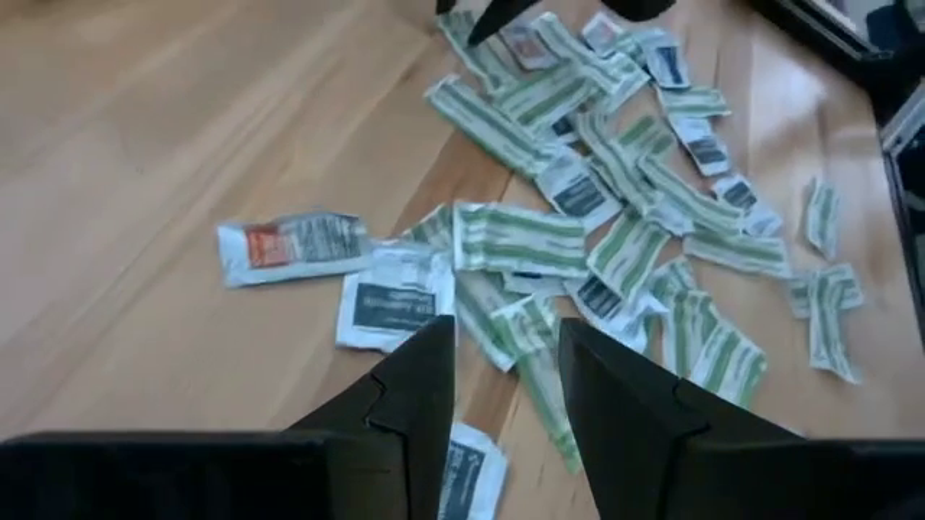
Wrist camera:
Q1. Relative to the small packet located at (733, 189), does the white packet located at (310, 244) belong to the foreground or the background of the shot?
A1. The foreground.

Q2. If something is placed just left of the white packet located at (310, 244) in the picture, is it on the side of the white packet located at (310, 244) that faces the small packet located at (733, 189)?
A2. No.

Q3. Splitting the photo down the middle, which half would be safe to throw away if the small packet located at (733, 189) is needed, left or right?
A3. Left.

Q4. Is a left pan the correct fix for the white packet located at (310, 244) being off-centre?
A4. Yes.

